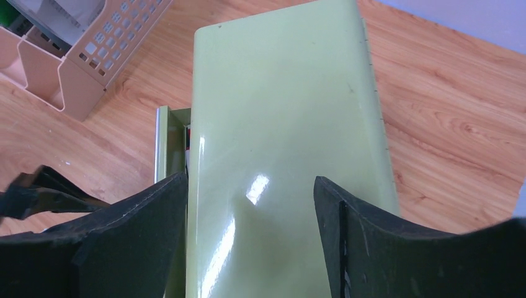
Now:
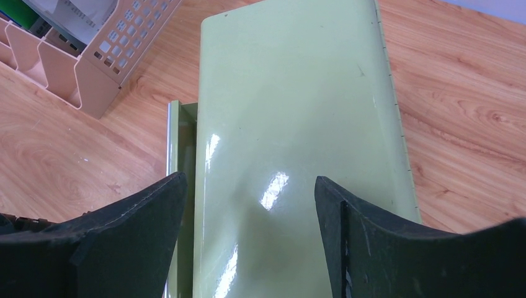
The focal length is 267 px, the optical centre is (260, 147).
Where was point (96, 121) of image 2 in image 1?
[79, 123]
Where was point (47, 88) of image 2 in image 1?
[26, 88]
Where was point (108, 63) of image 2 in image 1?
[94, 65]
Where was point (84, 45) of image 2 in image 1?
[68, 46]
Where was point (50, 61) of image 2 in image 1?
[31, 60]
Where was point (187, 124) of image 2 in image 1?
[175, 129]
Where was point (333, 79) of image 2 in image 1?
[324, 94]
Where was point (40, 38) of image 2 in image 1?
[20, 36]
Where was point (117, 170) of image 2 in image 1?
[101, 174]
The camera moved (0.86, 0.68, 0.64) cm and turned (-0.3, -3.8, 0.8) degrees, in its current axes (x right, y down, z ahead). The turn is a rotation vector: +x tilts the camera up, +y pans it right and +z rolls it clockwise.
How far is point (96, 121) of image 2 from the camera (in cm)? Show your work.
Same point in image 1: (79, 123)
Lens distortion: small
With the camera's turn undone = (79, 123) rotated by (0.3, 3.8, -0.8) degrees = (103, 125)
Disparity in x = 103 - 96 = 7 px, too small to triangulate
Depth by eye ≈ 44.5 cm
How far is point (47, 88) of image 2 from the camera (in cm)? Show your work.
Same point in image 1: (26, 88)
Lens distortion: small
With the camera's turn undone = (26, 88) rotated by (0.3, 3.8, -0.8) degrees = (55, 93)
Disparity in x = 55 - 47 = 8 px, too small to triangulate
Depth by eye ≈ 42.6 cm
